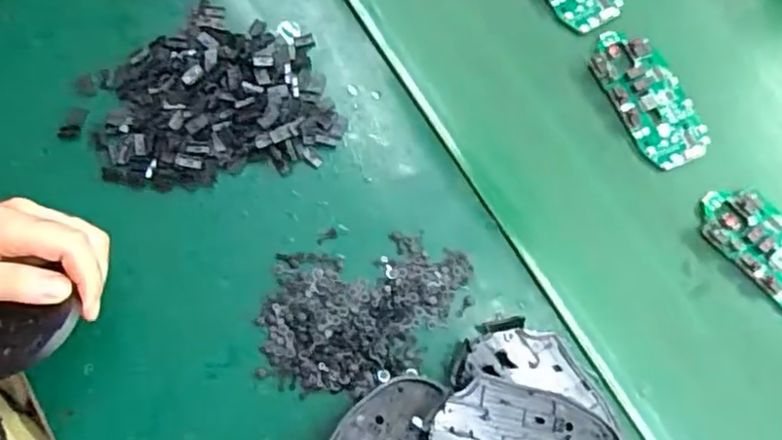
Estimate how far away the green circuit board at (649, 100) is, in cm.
41.9
